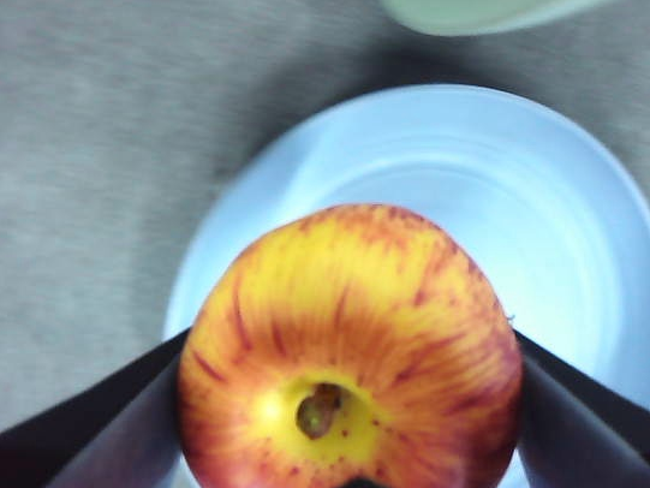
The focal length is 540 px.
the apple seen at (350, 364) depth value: 0.09 m
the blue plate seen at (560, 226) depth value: 0.23 m
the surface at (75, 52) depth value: 0.20 m
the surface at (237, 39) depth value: 0.20 m
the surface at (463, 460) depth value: 0.09 m
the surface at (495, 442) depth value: 0.09 m
